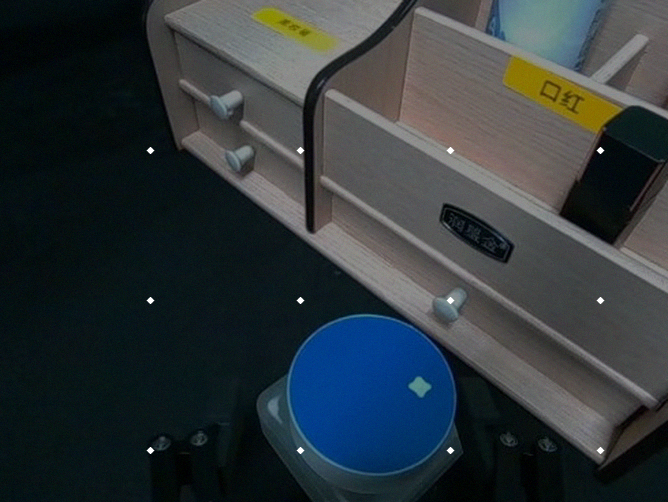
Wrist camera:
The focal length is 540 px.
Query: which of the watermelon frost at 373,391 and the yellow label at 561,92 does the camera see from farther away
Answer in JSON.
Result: {"estimate": "yellow label"}
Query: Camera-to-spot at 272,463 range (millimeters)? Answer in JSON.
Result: {"estimate_mm": 211}
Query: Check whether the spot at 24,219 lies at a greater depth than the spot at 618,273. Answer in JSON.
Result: {"estimate": true}
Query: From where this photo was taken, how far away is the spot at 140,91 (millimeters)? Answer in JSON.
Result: {"estimate_mm": 359}
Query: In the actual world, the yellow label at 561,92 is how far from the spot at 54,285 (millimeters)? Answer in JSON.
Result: {"estimate_mm": 242}
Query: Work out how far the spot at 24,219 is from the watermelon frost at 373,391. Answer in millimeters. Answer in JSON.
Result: {"estimate_mm": 220}
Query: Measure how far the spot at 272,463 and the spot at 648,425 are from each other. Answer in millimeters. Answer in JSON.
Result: {"estimate_mm": 133}
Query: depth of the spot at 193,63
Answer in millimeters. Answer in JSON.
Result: {"estimate_mm": 272}
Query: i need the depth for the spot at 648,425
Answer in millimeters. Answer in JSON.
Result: {"estimate_mm": 180}
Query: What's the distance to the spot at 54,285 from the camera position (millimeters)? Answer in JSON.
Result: {"estimate_mm": 259}
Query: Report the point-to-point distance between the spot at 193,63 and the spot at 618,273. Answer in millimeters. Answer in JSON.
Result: {"estimate_mm": 219}
